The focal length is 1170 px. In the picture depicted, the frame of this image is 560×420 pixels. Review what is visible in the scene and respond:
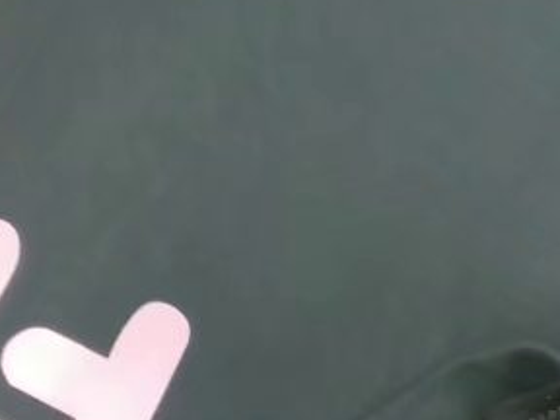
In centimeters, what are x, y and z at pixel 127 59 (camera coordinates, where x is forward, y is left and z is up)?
(24.1, 3.1, 3.0)

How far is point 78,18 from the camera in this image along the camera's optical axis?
0.792 feet

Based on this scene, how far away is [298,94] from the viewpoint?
244 millimetres

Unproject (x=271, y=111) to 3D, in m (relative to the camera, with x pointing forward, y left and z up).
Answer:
(0.242, 0.002, 0.020)

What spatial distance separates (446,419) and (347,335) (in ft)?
0.084

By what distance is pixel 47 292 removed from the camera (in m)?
0.228

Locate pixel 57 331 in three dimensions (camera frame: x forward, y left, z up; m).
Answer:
(0.227, 0.043, -0.023)

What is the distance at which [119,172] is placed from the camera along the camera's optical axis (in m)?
0.236

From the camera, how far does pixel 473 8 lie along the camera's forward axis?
9.92 inches

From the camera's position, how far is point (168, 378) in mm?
228

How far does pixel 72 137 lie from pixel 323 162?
5.0 centimetres

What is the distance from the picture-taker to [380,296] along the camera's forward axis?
236 millimetres

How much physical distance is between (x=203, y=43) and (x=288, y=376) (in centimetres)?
7.0

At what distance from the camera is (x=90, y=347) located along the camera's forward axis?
0.745 feet

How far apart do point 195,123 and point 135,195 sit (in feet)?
0.063

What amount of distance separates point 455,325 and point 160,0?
9.0 centimetres

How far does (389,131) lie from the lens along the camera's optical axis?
244 mm

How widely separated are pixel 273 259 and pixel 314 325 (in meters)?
0.016
